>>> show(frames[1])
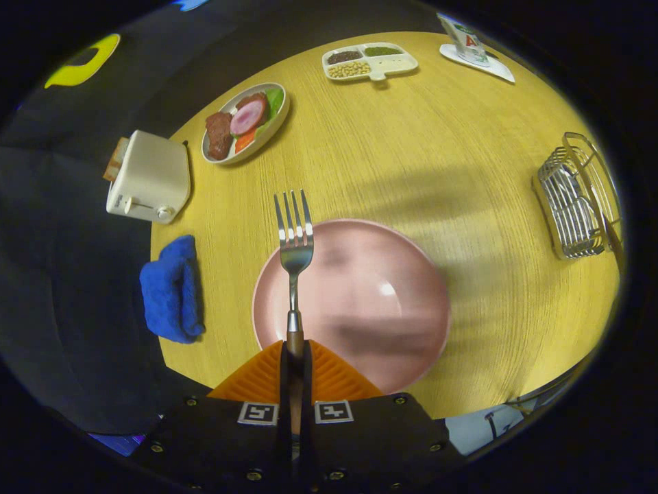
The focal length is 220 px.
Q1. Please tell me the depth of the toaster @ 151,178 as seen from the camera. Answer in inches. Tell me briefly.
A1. It's about 10.7in away.

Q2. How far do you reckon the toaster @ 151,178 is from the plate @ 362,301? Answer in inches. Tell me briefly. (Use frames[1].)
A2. Looks like 15.0in.

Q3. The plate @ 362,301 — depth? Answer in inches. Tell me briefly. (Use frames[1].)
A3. Depth: 7.8in.

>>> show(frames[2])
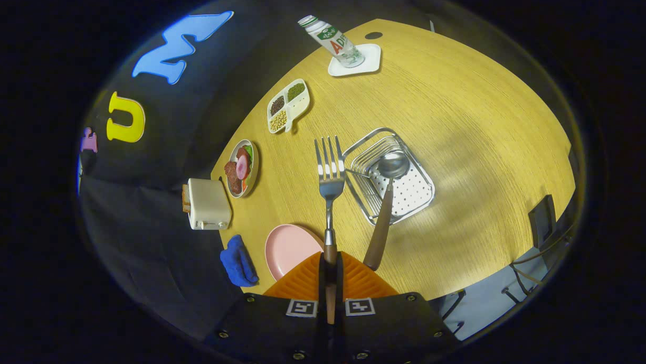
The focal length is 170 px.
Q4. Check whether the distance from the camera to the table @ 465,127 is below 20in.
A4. Yes.

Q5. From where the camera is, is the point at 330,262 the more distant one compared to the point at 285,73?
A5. No.

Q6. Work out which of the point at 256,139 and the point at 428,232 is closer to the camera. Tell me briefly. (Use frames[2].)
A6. The point at 428,232 is in front.

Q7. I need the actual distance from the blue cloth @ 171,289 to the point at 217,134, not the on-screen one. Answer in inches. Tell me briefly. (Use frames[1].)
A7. Roughly 11.9in in a straight line.

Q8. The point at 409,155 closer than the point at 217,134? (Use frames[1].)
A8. Yes.

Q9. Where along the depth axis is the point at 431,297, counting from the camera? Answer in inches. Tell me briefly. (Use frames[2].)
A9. The camera is 6.6in from the point at 431,297.

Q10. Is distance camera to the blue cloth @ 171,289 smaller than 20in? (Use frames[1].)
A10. Yes.

